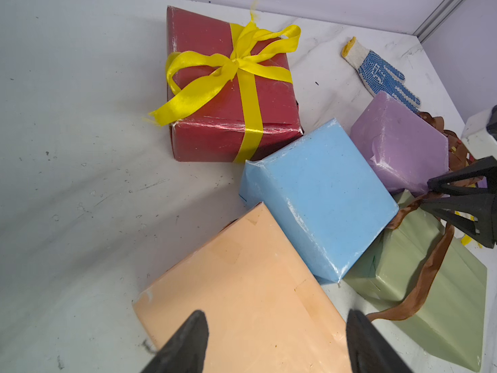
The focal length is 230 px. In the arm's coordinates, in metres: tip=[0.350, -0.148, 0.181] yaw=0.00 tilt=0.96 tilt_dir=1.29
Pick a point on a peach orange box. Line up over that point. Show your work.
Peach orange box: at (243, 303)
Spot straight below the gripper: (234, 315)
Offset right in the picture ≈ 0.007 m
Offset up in the picture ≈ 0.008 m
Picture right, in the arm's axes = (cos(yaw), sin(yaw)) = (cos(0.00), sin(0.00)) = (1.000, 0.000)
Picture up, in the arm's axes = (-sin(yaw), cos(yaw)) = (0.000, 1.000)
Move = offset right × picture right + offset up × picture up = 0.007 × (1.000, 0.000) + 0.008 × (0.000, 1.000) = (0.007, 0.008) m
Target = tip + move = (0.350, -0.148) + (0.007, 0.008) = (0.357, -0.140) m
Length of the move = √(0.007² + 0.008²) = 0.011 m
Already lined up (within 0.02 m)? 0.011 < 0.02, so yes
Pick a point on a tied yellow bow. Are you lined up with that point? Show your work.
Tied yellow bow: at (232, 65)
Spot straight below the gripper: (234, 315)
Offset right in the picture ≈ -0.027 m
Offset up in the picture ≈ 0.211 m
Picture right, in the arm's axes = (cos(yaw), sin(yaw)) = (cos(0.00), sin(0.00)) = (1.000, 0.000)
Picture up, in the arm's axes = (-sin(yaw), cos(yaw)) = (0.000, 1.000)
Move = offset right × picture right + offset up × picture up = -0.027 × (1.000, 0.000) + 0.211 × (0.000, 1.000) = (-0.027, 0.211) m
Target = tip + move = (0.350, -0.148) + (-0.027, 0.211) = (0.323, 0.063) m
Length of the move = √((-0.027)² + 0.211²) = 0.213 m
Lined up (within 0.02 m)? 0.213 ≥ 0.02, so no
